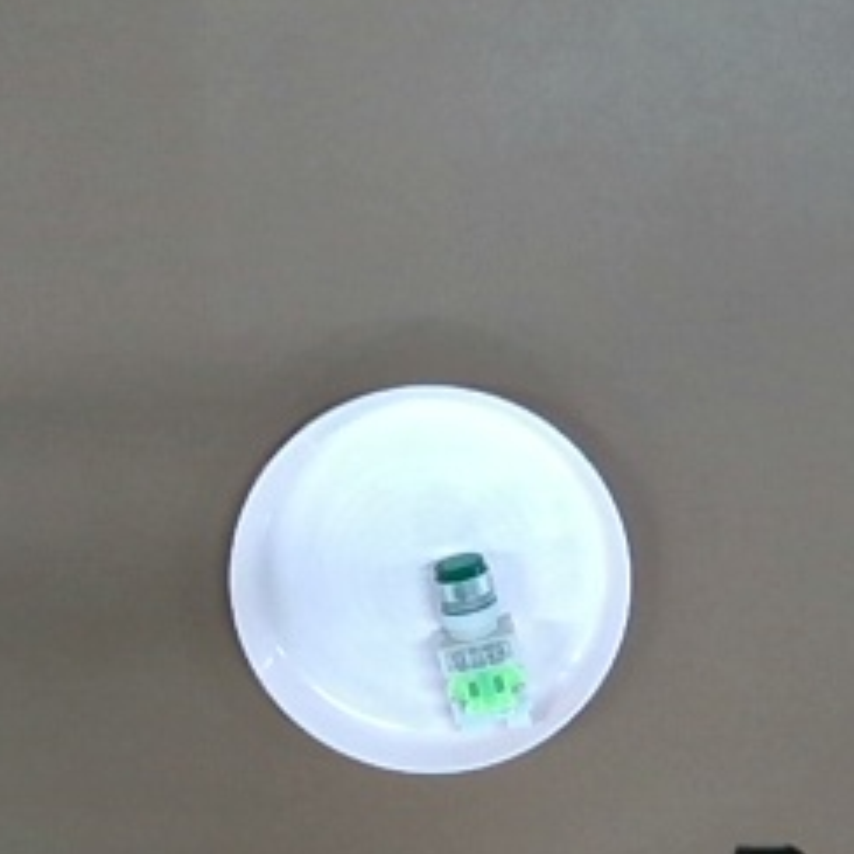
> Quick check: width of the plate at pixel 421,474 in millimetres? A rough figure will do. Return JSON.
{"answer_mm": 183}
